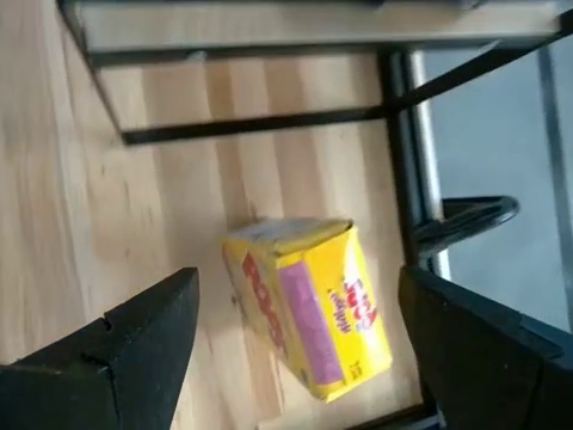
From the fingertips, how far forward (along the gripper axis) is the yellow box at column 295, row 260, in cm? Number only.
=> 5.0
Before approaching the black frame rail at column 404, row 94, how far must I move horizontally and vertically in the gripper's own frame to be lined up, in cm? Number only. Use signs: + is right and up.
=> [9.7, 3.7]
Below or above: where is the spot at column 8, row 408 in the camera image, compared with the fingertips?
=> below
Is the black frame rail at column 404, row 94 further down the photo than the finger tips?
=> no
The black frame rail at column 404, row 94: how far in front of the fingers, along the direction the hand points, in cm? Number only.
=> 22.5
